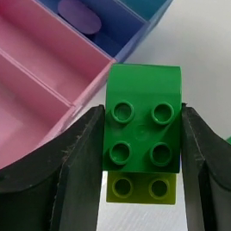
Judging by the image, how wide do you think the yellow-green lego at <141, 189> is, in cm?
approx. 1.3 cm
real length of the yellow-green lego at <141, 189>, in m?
approx. 0.029 m
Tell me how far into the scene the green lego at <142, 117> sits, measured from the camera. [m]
approx. 0.140 m
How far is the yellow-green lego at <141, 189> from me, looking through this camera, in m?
approx. 0.143 m
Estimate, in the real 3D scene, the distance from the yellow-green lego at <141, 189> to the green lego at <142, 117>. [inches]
approx. 1.2 in
